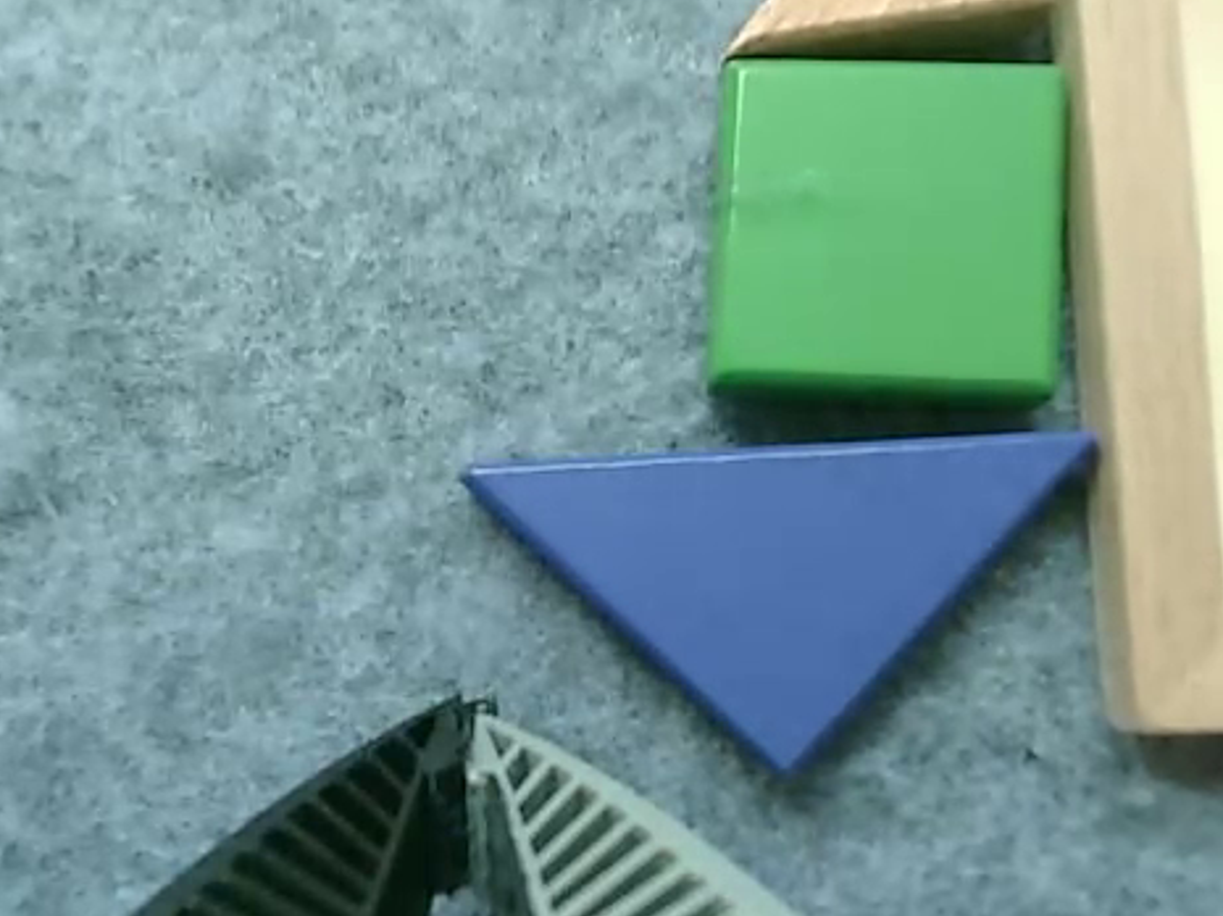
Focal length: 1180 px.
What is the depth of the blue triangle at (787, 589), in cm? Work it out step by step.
Actual size ≈ 3.1 cm
Opposite edges: (779, 447), (798, 765)
Size in pixels = sqrt((798 - 779)^2 + (765 - 447)^2) = 319 px
Depth = focal length * actual size / size in pixels = 1180 * 3.1 / 319 = 11.5 cm
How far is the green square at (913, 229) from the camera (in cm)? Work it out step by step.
Actual size ≈ 3.3 cm
Opposite edges: (718, 221), (1062, 236)
Size in pixels = sqrt((1062 - 718)^2 + (236 - 221)^2) = 344 px
Depth = focal length * actual size / size in pixels = 1180 * 3.3 / 344 = 11.3 cm
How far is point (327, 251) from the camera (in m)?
0.132
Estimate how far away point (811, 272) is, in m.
0.118
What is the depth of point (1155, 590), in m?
0.114
